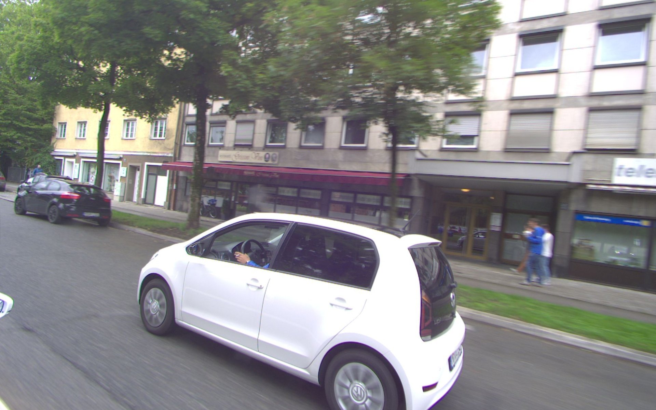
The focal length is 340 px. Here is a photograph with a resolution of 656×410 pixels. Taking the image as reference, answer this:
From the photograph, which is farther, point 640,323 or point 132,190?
point 132,190

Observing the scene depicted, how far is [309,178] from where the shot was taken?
15431mm

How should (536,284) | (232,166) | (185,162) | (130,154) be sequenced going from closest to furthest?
1. (536,284)
2. (232,166)
3. (185,162)
4. (130,154)

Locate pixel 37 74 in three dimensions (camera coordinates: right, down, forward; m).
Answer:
(-12.62, -5.78, 14.55)

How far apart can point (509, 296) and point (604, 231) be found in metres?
7.04

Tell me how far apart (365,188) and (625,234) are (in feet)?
30.7

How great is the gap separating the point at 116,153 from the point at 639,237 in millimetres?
30458

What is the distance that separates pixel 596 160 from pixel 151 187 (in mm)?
24499

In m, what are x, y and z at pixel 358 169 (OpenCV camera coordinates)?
(1.32, -1.91, 15.13)

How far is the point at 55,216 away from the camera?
11208 mm

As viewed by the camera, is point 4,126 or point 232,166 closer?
point 232,166

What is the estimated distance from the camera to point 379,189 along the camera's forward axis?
14809 millimetres

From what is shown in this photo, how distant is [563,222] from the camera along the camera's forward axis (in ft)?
37.6

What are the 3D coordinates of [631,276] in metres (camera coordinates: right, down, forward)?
(9.45, 1.87, 10.56)

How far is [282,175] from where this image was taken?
16.3 m

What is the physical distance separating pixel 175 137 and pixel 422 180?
1617 cm

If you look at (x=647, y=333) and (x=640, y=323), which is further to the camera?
(x=640, y=323)

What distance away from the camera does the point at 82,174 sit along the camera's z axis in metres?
28.1

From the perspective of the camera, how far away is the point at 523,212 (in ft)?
46.5

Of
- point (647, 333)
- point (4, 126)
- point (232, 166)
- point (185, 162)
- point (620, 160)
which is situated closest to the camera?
point (647, 333)

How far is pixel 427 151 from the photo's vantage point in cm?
1380

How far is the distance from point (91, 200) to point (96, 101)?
555cm

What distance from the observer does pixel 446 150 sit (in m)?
13.5
